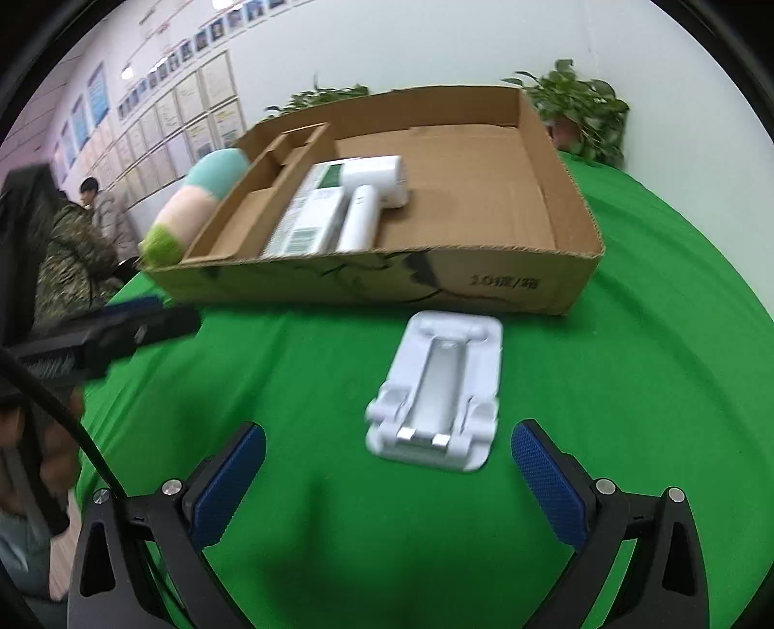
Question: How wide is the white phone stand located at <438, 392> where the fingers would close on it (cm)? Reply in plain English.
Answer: The width across the white phone stand located at <438, 392> works out to 6.6 cm.

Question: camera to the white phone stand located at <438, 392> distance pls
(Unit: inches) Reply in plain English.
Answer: The white phone stand located at <438, 392> has a depth from the camera of 6.0 in.

